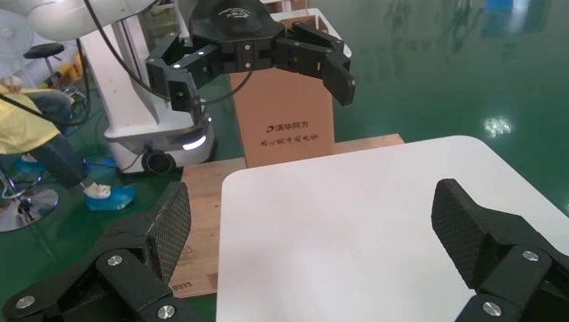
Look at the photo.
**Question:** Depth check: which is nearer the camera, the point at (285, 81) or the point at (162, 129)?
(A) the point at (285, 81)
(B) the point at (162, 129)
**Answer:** A

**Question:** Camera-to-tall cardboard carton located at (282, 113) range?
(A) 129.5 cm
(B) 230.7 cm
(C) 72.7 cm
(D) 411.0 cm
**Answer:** A

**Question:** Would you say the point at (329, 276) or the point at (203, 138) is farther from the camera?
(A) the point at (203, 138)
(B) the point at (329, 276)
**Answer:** A

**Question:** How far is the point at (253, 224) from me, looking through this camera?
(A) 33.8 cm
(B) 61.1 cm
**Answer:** B

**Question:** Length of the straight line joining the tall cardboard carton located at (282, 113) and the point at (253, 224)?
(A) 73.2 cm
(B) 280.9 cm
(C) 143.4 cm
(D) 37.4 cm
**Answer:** A

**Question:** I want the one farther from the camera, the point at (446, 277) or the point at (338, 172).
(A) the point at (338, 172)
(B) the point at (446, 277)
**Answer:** A

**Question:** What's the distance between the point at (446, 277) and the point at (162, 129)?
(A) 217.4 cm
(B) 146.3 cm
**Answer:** B

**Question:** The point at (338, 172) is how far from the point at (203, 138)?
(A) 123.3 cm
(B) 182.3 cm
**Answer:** A

